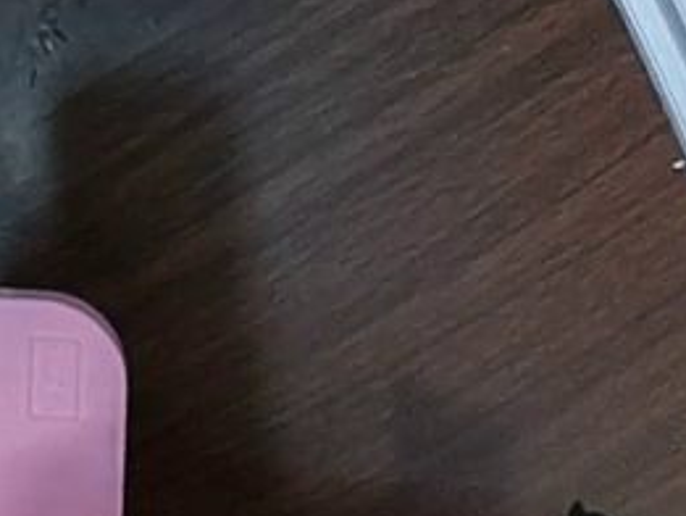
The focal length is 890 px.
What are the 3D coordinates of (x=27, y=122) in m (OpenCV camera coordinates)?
(-0.058, -0.025, 0.157)

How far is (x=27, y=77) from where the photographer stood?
0.16 metres

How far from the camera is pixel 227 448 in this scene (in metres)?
0.17

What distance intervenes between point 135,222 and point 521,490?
3.97 inches

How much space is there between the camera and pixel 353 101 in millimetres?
174

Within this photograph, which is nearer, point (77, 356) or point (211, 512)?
point (77, 356)

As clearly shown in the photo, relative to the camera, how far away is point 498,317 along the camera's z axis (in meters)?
0.18

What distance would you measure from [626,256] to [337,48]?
79 millimetres

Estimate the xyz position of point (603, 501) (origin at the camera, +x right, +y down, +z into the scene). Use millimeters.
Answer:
(61, 56, 196)

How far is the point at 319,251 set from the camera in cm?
17.4

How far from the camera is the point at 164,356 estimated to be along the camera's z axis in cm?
16.7

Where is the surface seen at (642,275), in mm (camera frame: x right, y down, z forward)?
(68, 5, 195)

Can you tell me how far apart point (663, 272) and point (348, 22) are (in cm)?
9.2

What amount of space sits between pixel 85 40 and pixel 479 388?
0.347 feet

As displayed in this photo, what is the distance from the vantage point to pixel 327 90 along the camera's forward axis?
0.17 meters

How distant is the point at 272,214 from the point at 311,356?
0.03 meters

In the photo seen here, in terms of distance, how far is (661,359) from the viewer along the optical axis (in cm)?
19.8

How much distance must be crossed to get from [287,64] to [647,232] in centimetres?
9.0

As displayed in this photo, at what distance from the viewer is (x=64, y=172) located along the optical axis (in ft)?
0.52
